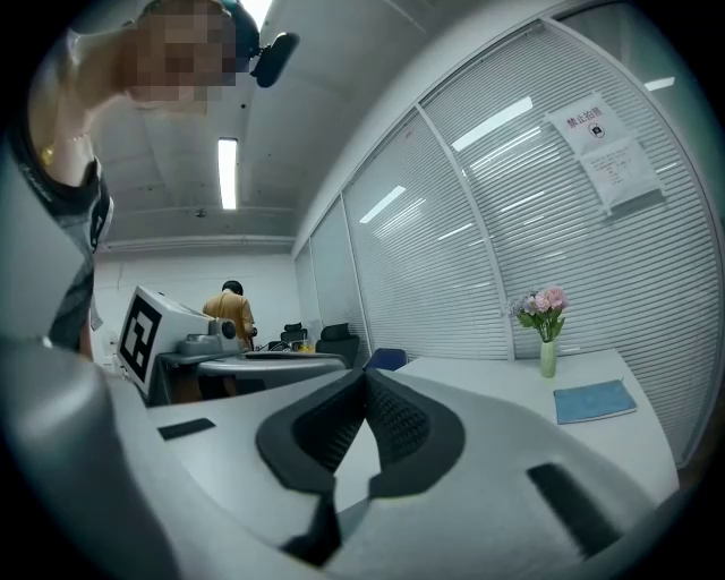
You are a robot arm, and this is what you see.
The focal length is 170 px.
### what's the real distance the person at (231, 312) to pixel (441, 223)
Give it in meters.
About 1.653 meters

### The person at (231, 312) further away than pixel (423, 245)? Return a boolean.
True

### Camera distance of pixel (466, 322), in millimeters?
About 798 millimeters

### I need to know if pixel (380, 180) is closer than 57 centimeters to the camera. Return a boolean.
False

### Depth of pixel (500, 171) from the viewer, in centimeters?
About 57.0 centimeters

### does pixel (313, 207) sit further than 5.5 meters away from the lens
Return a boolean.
False

